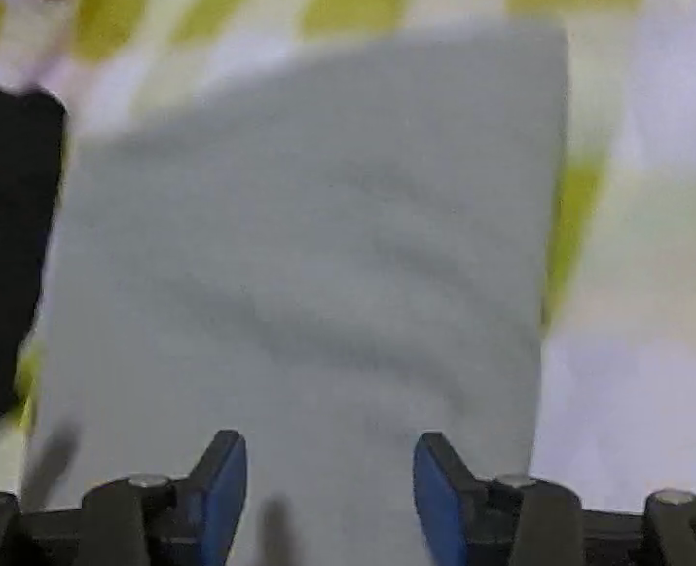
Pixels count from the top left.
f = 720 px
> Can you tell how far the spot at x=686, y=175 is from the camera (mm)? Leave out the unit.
190
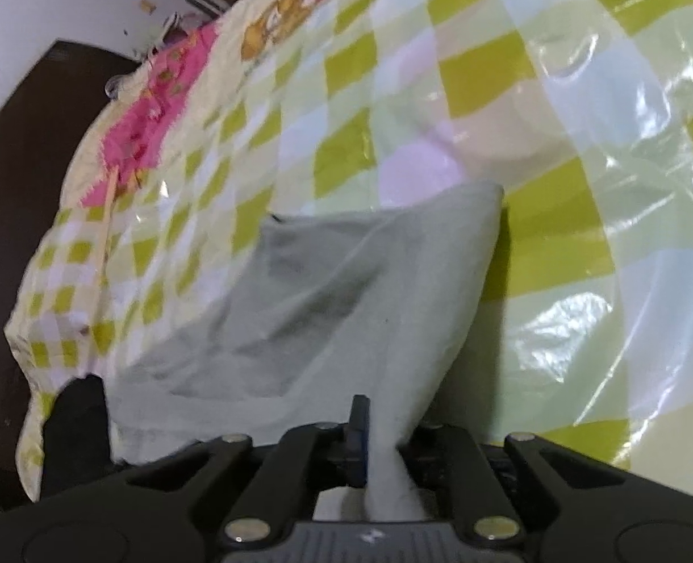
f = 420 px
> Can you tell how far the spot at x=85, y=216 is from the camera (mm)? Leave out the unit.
837
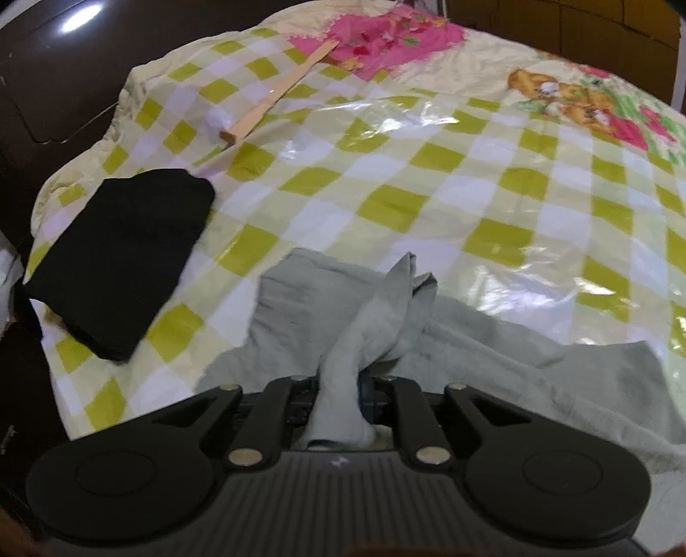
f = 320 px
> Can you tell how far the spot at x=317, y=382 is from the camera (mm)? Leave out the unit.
107
